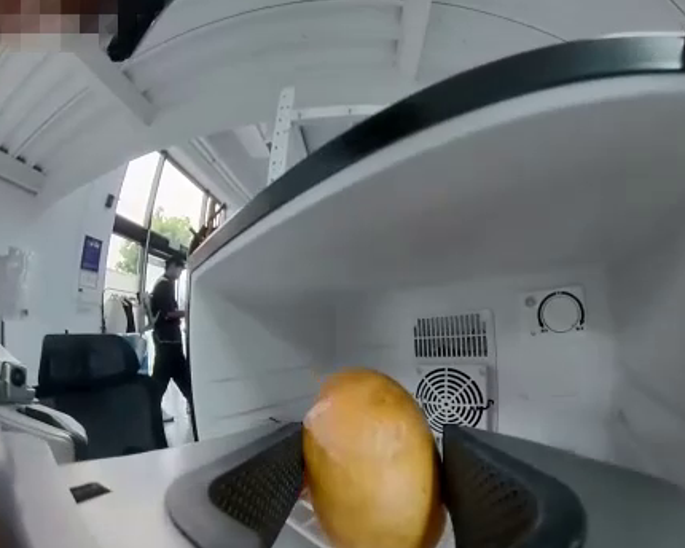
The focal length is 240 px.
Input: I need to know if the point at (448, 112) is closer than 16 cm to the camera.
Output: Yes
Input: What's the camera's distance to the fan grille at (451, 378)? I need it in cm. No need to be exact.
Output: 23 cm
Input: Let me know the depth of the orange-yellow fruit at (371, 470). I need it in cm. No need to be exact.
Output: 7 cm
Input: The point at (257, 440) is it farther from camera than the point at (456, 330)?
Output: No
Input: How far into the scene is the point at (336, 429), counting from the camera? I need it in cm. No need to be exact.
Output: 8 cm
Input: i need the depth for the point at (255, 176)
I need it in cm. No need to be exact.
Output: 556 cm
